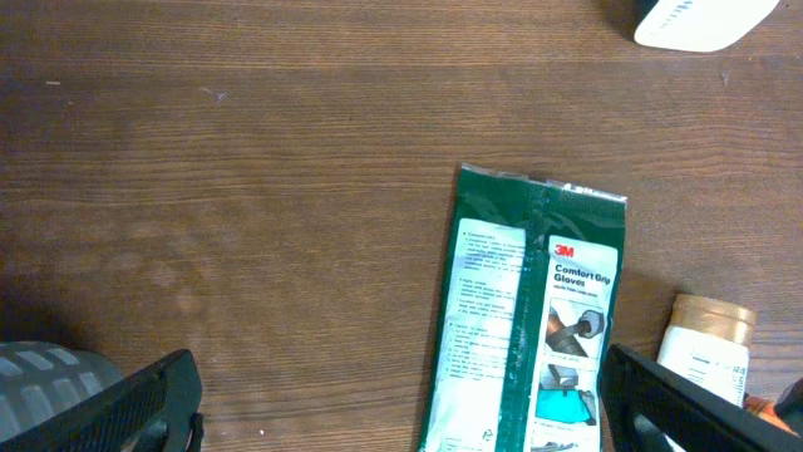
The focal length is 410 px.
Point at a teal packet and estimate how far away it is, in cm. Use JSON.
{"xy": [536, 236], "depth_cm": 31.7}
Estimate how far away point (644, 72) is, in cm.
35.9
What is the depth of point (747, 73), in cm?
36.9
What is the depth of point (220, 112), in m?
0.32
